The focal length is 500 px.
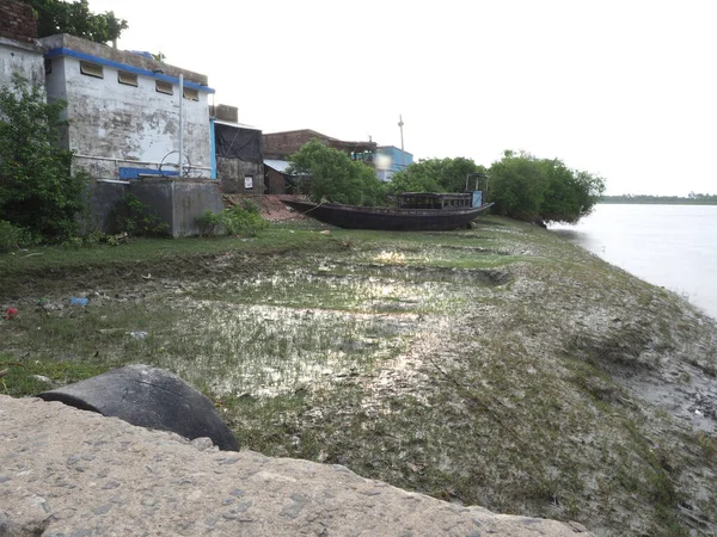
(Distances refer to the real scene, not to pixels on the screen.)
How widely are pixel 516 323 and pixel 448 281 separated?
3518mm

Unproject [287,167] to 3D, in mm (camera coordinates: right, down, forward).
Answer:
(-4000, -5681, 28250)

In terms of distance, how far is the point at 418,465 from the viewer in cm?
378

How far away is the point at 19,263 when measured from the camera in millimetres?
8430

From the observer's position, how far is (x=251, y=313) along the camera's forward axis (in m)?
7.47

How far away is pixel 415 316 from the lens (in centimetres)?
737

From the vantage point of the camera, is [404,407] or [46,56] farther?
[46,56]

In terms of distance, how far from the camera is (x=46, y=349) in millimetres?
5582

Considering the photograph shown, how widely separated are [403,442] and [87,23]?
68.1ft

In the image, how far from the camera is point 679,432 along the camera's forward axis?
5129 millimetres

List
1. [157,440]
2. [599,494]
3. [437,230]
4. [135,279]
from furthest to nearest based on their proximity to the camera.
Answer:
[437,230] > [135,279] > [599,494] > [157,440]

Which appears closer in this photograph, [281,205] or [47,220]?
[47,220]

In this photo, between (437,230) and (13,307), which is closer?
(13,307)

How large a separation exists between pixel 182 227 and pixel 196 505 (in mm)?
11349

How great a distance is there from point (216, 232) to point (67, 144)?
158 inches

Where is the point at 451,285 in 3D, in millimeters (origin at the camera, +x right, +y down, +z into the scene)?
(1843, 345, 9992)

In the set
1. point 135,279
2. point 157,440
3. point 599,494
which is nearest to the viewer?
point 157,440

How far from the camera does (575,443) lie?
4348 millimetres

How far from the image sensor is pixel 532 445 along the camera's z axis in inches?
165

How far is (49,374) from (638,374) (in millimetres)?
6822

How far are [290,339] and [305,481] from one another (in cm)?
404

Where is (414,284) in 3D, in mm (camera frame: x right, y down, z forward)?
(1116, 324, 10086)

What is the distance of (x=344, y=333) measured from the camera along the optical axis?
6500 mm
